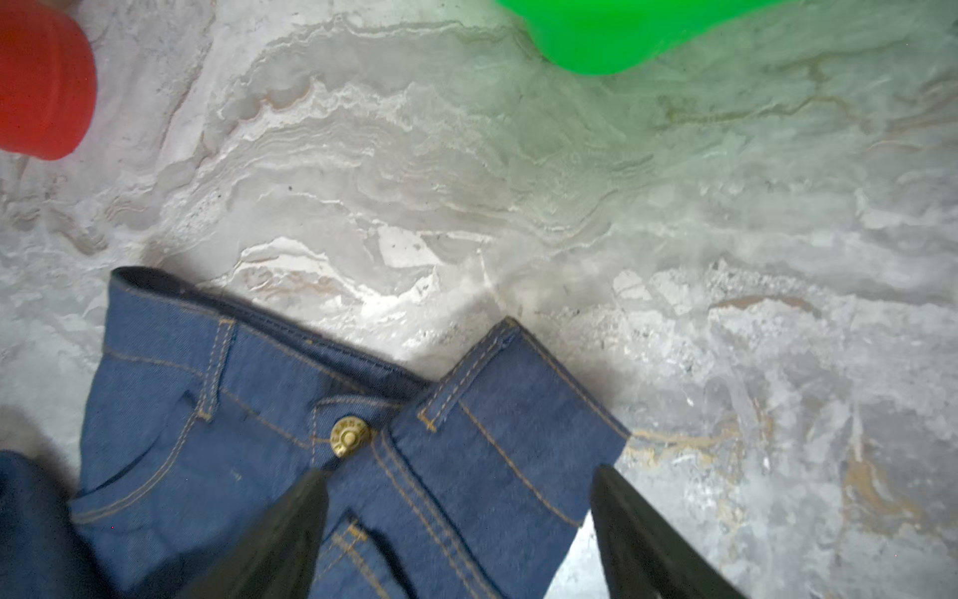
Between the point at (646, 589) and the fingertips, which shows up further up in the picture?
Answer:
The fingertips.
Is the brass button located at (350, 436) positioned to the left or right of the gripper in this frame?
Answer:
left
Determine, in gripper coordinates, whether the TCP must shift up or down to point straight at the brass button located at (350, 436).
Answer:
down
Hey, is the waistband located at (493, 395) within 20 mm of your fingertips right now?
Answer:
No.
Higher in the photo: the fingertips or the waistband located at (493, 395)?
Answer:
The waistband located at (493, 395).
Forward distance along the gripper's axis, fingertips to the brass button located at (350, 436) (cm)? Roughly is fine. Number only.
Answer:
6
